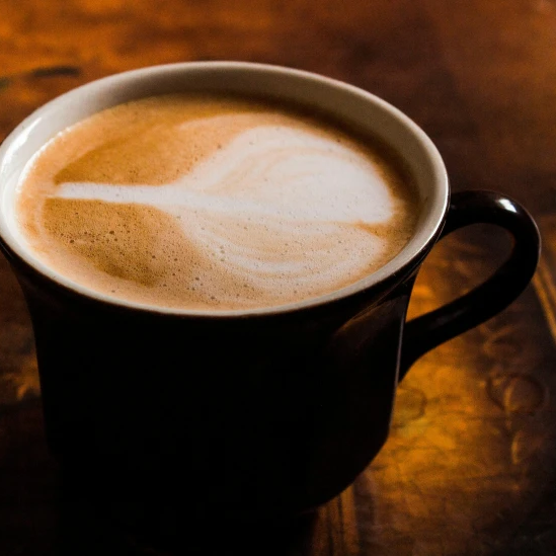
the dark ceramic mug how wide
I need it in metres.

0.087 meters

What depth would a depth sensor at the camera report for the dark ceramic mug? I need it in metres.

0.222 meters

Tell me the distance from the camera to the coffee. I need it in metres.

0.262 meters

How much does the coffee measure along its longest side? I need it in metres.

0.082 meters

